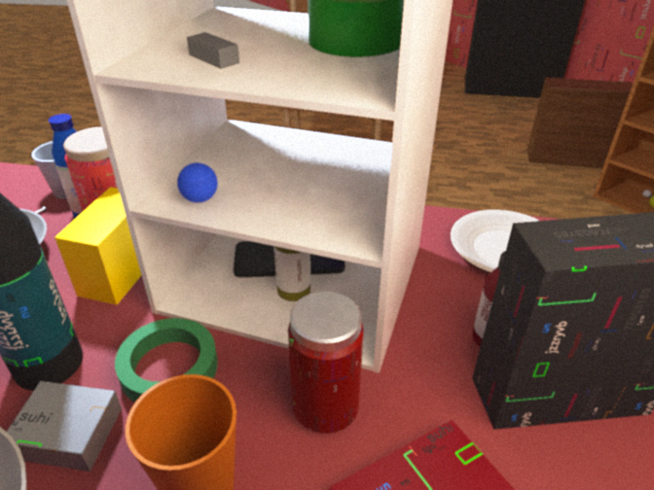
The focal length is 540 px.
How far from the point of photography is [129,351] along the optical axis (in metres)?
0.587

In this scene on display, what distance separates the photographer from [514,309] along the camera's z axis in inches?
18.77

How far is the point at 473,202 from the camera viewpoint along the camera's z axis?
246.9 cm

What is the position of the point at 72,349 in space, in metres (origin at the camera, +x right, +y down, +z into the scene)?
(-0.278, 0.115, 0.582)

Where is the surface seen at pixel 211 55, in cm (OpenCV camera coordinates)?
(-10.5, -17.2, 49.0)

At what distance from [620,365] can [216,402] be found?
0.361m

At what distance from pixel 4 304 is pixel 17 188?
48.5cm

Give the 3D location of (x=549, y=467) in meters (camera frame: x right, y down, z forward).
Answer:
(0.205, 0.206, 0.515)

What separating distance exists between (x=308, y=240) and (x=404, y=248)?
0.121 meters

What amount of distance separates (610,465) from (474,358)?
0.522ft

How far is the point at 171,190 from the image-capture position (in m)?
0.604

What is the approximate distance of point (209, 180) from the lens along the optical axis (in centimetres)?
56.1

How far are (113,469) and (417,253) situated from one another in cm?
46.3

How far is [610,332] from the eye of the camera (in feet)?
1.551

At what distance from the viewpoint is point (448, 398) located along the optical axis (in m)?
0.574

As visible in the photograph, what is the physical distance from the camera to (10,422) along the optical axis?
0.542 meters

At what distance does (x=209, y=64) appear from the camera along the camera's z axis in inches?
19.63

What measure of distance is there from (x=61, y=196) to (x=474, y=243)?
0.651 meters
